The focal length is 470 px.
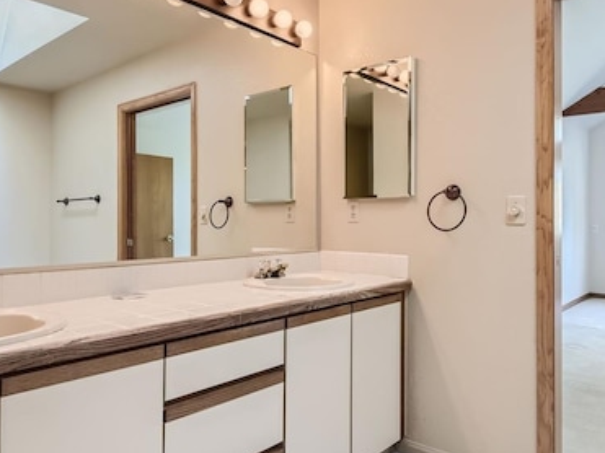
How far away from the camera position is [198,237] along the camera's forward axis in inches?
81.8

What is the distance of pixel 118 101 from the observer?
72.1 inches

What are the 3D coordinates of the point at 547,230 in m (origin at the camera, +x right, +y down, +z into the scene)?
(0.95, 0.02, 1.79)

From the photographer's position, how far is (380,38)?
7.63ft

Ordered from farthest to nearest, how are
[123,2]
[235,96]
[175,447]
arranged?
[235,96] → [123,2] → [175,447]

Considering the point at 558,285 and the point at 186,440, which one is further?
the point at 558,285

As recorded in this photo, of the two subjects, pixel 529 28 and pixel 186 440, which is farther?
pixel 529 28

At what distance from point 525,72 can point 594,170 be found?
19.5 feet

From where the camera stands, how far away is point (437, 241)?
2120 millimetres

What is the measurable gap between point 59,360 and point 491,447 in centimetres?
173

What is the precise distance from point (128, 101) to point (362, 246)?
4.17ft

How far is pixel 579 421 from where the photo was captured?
2571 millimetres

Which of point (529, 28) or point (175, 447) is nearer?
point (175, 447)

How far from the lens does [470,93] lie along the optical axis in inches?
79.5

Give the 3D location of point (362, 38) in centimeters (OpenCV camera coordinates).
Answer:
(31, -95, 240)

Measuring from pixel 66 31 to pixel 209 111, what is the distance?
642mm

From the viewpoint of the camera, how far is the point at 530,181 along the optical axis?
6.04ft

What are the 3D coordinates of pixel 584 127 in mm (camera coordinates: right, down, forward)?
(4006, -1396, 6554)

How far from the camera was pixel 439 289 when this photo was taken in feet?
6.93

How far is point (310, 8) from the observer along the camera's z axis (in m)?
2.54

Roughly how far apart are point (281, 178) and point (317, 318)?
973mm

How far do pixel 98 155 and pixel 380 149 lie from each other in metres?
1.27

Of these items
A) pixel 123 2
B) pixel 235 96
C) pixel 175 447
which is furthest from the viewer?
pixel 235 96
